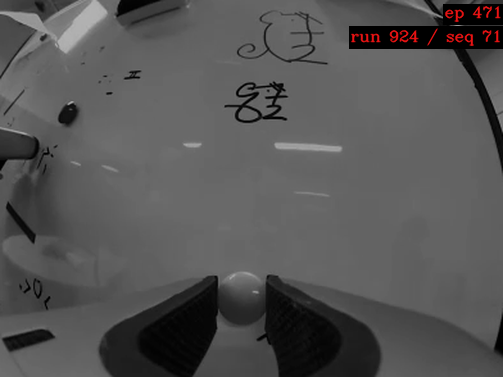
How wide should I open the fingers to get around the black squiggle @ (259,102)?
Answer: 0.043 metres
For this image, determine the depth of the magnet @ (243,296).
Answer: 0.104 metres
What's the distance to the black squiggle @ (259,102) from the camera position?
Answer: 0.152 metres
